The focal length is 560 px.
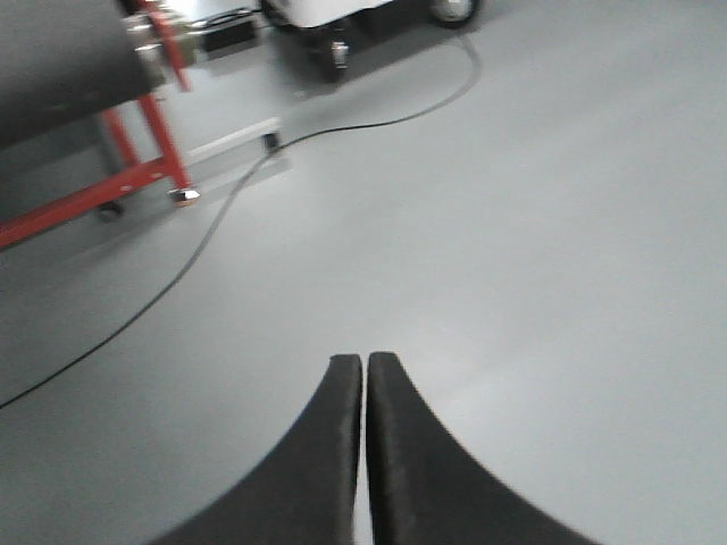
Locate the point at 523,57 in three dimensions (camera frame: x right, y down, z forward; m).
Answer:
(0.537, -0.664, 1.903)

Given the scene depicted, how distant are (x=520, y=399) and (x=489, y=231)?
0.457 meters

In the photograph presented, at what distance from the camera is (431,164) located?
5.282ft

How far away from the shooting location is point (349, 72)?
1912 mm

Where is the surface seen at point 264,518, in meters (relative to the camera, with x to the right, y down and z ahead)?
(-0.011, 0.030, 0.065)

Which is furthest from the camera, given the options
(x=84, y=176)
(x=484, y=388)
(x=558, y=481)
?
(x=84, y=176)

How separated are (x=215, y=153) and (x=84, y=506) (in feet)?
3.254

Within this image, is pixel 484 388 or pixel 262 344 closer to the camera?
pixel 484 388

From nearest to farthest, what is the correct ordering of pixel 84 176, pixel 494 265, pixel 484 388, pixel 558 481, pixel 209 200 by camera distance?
pixel 558 481
pixel 484 388
pixel 494 265
pixel 209 200
pixel 84 176

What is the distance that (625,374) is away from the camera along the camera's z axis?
3.869 feet

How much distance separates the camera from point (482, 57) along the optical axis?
1916mm

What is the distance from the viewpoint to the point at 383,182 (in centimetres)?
157.3

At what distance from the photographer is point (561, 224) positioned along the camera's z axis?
1.444m

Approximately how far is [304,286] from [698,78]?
1.412m

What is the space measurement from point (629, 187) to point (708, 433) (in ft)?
2.196

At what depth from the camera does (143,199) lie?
1.594m

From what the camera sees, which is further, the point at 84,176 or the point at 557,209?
the point at 84,176

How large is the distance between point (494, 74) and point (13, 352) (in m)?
1.584

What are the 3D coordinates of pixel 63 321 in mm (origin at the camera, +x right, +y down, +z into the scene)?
(-715, 162, 1342)

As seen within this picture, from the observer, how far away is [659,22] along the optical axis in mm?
1985

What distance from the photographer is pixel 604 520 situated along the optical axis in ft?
3.318

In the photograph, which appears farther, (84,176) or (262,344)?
(84,176)

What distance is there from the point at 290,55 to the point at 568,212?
1.146m
